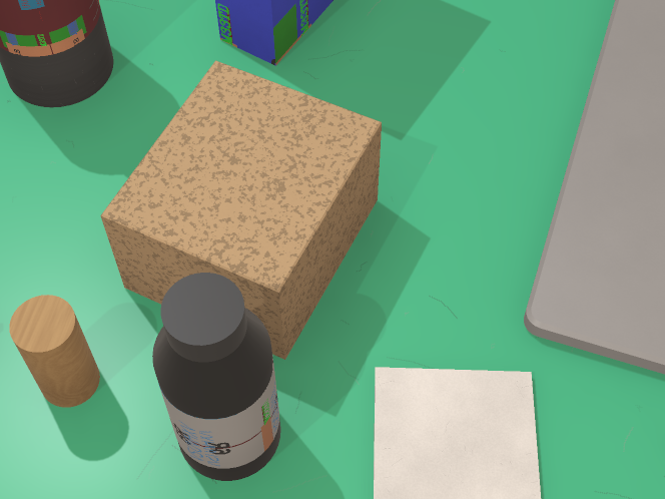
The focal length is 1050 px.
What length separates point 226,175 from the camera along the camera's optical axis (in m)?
0.466

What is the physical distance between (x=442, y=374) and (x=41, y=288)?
0.198 m

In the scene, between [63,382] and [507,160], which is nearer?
[63,382]

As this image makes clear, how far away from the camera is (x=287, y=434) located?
0.466m

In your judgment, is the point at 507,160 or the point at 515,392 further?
the point at 507,160

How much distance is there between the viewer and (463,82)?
1.897 ft

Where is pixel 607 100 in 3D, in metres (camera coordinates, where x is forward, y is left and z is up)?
(0.555, -0.145, 0.078)

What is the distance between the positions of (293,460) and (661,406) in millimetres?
167

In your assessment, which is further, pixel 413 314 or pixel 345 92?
pixel 345 92

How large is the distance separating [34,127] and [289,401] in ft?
0.702

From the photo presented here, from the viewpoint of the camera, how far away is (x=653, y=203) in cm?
51.9

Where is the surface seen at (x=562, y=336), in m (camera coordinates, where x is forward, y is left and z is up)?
(0.483, -0.106, -0.040)

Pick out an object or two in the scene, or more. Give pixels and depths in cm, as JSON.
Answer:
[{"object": "box", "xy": [248, 197], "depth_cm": 45.9}, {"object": "bottle", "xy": [217, 378], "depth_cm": 38.3}]

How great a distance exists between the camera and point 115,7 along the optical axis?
61.1 centimetres

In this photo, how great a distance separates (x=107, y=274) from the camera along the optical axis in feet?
1.680

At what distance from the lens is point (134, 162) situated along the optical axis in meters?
0.549

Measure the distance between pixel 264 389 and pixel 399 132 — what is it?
203mm

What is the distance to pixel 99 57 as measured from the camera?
563 mm
